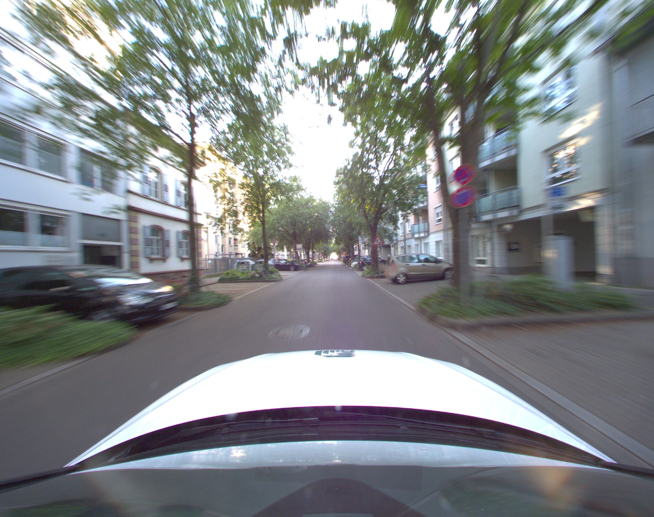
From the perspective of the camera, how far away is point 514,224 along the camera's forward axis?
1350 centimetres

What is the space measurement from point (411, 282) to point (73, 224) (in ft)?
52.0

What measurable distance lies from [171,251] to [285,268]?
55.3 feet

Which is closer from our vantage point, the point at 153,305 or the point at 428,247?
the point at 153,305

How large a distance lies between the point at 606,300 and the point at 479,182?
3667 mm

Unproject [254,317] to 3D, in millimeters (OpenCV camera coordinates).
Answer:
(-2158, 1660, 6843)

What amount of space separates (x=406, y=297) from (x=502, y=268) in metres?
7.73

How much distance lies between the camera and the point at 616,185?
7.72 meters

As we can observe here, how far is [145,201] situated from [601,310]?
19384 mm

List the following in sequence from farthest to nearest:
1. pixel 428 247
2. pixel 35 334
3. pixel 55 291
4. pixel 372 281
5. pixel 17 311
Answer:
pixel 428 247
pixel 372 281
pixel 55 291
pixel 17 311
pixel 35 334

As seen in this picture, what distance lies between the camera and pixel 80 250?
415 inches

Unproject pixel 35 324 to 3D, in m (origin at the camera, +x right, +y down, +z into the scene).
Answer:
(-5.42, 1.22, 4.49)

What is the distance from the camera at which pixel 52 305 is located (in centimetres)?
469

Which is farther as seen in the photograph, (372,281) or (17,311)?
(372,281)

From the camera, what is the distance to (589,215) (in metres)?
8.66

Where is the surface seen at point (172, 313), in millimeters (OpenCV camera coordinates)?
(-4224, 1485, 6483)

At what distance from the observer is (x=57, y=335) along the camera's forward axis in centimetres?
440

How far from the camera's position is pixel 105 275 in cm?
630

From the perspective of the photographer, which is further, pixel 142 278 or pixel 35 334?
pixel 142 278

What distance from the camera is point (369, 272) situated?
18502 millimetres

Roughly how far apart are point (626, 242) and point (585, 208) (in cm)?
190

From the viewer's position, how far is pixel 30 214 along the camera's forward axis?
33.8ft

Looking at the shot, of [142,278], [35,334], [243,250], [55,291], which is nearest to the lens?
[35,334]
